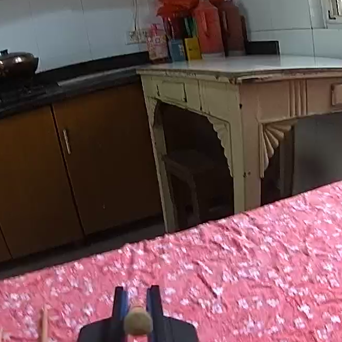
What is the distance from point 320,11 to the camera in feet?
4.10

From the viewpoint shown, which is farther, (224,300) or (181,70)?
(181,70)

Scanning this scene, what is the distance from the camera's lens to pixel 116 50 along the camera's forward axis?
1.78 metres

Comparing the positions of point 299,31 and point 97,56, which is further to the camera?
point 97,56

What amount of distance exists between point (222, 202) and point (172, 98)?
0.40 metres

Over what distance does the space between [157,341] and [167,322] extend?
0.033ft

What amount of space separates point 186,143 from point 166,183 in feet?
0.65

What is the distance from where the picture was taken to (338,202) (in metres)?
0.47

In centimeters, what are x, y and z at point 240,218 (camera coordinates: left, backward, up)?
(-10.0, -45.0, -6.6)

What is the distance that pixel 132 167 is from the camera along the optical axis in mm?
1445

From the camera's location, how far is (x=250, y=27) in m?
1.69

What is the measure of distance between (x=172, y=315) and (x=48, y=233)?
1236mm

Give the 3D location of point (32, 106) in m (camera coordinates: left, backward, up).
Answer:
(0.546, -1.190, 0.273)

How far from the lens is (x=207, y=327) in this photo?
27.2 cm

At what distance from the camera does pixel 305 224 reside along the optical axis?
1.371ft

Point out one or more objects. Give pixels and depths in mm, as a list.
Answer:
- pale side table (275, 86): 664 mm

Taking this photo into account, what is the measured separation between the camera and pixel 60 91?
1.27m

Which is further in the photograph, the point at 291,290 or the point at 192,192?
the point at 192,192
